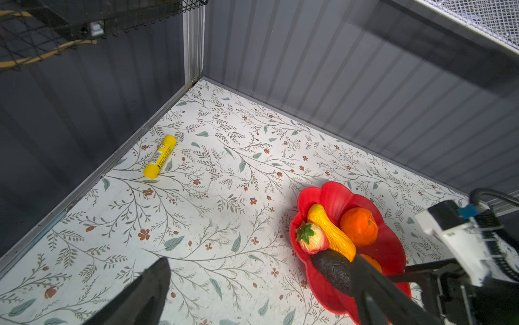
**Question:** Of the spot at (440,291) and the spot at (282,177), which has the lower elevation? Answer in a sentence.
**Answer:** It's the spot at (282,177).

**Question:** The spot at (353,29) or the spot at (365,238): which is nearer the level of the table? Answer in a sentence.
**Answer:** It's the spot at (365,238).

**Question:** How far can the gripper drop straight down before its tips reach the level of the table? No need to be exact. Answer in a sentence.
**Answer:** I'd estimate 0.25 meters.

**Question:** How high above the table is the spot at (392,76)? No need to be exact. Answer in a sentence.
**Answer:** It's 0.21 meters up.

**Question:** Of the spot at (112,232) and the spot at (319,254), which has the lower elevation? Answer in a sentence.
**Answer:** The spot at (112,232) is lower.

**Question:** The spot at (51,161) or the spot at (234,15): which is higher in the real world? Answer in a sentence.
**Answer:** It's the spot at (234,15).

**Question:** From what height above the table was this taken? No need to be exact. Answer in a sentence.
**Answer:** It's 0.36 meters up.

